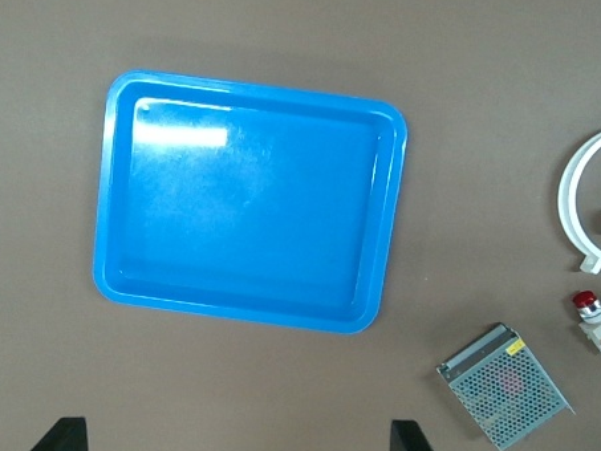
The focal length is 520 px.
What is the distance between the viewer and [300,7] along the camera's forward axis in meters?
0.588

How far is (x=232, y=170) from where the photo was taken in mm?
602

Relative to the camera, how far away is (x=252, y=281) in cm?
61.6

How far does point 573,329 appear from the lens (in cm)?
64.1

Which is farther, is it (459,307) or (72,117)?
(459,307)

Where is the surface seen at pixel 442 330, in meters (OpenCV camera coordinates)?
(0.173, 0.130, 0.634)

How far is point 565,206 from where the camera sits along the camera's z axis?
0.609m

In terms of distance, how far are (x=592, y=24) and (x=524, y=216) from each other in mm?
224

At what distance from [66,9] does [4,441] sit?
53.7 cm

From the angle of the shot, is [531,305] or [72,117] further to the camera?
[531,305]

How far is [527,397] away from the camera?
23.92 inches

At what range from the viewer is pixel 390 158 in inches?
22.99

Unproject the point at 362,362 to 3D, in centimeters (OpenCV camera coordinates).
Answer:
(7.7, 17.0, 63.3)

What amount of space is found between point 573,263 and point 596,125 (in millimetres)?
162

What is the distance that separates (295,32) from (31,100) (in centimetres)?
31.4

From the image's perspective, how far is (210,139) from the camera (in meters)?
0.598

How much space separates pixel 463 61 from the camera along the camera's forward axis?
0.603 meters

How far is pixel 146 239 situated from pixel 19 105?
21.3 cm

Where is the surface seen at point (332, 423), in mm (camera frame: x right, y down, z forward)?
(40, 251, 640)

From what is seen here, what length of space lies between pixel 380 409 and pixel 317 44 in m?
0.445
